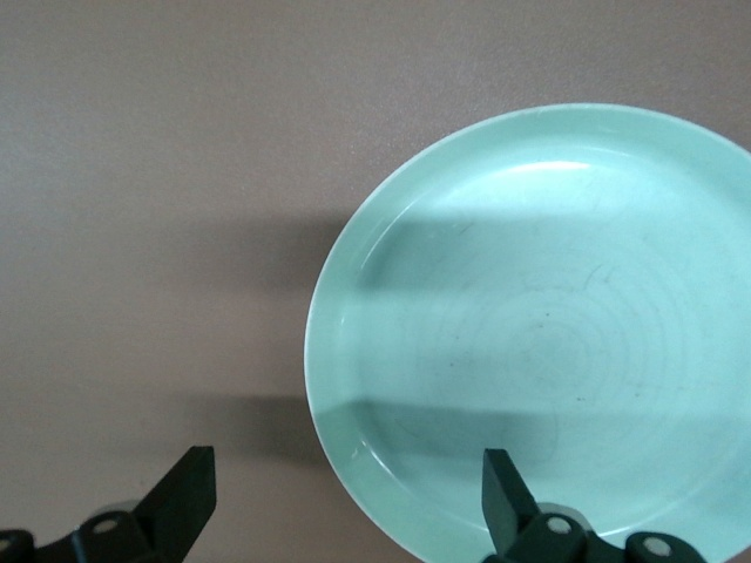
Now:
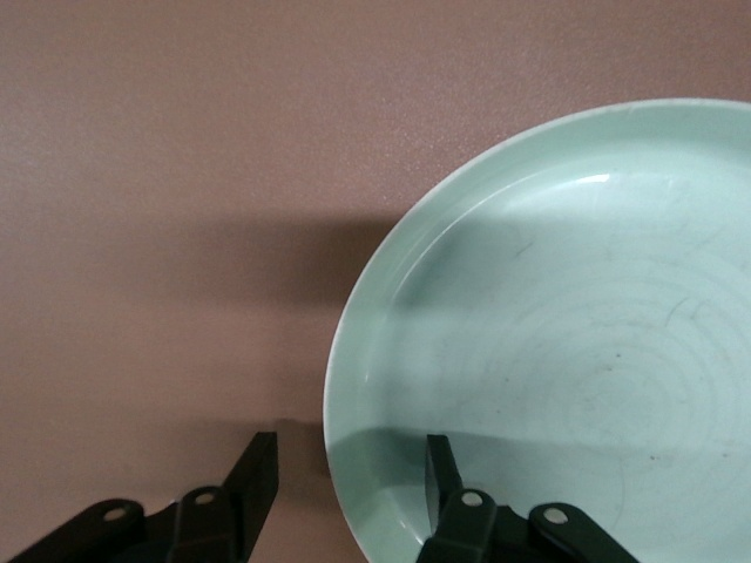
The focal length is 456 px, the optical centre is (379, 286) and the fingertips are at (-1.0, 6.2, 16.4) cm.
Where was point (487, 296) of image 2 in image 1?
[438, 268]
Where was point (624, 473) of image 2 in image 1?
[557, 412]
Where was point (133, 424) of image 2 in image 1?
[151, 398]
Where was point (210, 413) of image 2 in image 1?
[215, 388]
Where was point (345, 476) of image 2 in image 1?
[332, 439]
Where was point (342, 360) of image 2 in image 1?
[316, 342]
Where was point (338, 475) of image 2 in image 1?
[325, 439]
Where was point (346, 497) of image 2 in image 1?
[335, 457]
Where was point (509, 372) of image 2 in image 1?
[459, 331]
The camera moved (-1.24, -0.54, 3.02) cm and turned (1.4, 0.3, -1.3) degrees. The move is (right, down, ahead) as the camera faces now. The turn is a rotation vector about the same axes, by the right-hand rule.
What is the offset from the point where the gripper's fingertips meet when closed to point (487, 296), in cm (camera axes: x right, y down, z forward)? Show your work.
Same point in image 1: (438, 268)
Lens distortion: small
Corrected for the turn = (438, 268) rotated by (-1.4, -0.3, 1.3) degrees = (436, 280)
Shift in x = 436 − 487 = -51 px
Pixels from centre = 436 − 379 = 57 px
Depth = (focal length × move right − pixels from centre × move ahead) ÷ shift = (456 × (-1.24) − 57 × 3.02) ÷ (-51) = (-565.44 − 172.14) ÷ (-51) = -737.58 ÷ (-51) = 14.5 cm
Right of the camera = (x − centre x) × depth ÷ focal length = (487 − 379) × 14.5 ÷ 456 = 3.4 cm
Down from the camera = (y − centre y) × depth ÷ focal length = (296 − 286) × 14.5 ÷ 456 = 0.3 cm
From the fingertips = (right, down, depth) − fingertips = (3.4, 0.3, 14.5) − (-1.0, 6.2, 16.4) = (4.4, -5.9, -1.9) cm
Between the fingers? no
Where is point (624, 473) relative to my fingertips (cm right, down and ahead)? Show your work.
Same point in image 1: (557, 412)
Lens distortion: small
Corrected for the turn = (557, 412) rotated by (-1.4, -0.3, 1.3) degrees = (552, 428)
Shift in x = 552 − 624 = -72 px
Pixels from centre = 552 − 379 = 173 px
Depth = (focal length × move right − pixels from centre × move ahead) ÷ shift = (456 × (-1.24) − 173 × 3.02) ÷ (-72) = (-565.44 − 522.46) ÷ (-72) = -1087.9 ÷ (-72) = 15.1 cm
Right of the camera = (x − centre x) × depth ÷ focal length = (624 − 379) × 15.1 ÷ 456 = 8.1 cm
Down from the camera = (y − centre y) × depth ÷ focal length = (473 − 286) × 15.1 ÷ 456 = 6.2 cm
From the fingertips = (right, down, depth) − fingertips = (8.1, 6.2, 15.1) − (-1.0, 6.2, 16.4) = (9.1, 0.0, -1.3) cm
Between the fingers? no
